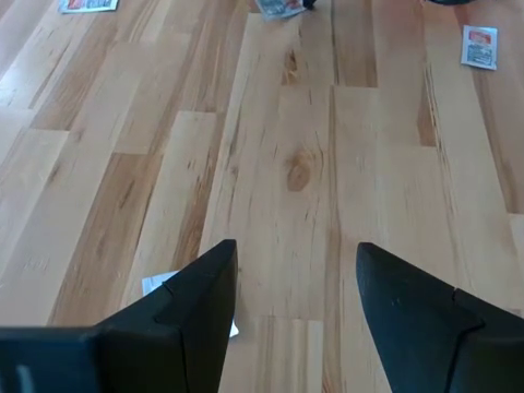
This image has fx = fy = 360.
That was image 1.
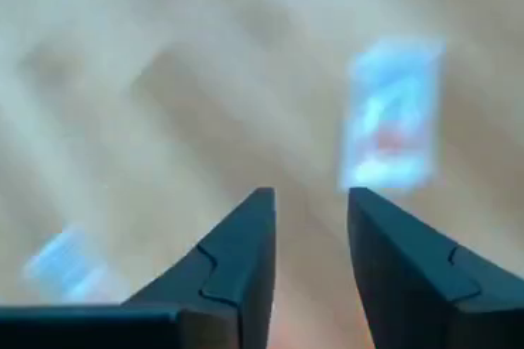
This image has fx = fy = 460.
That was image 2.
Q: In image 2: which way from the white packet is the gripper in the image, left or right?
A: left
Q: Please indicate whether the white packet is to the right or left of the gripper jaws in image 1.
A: right
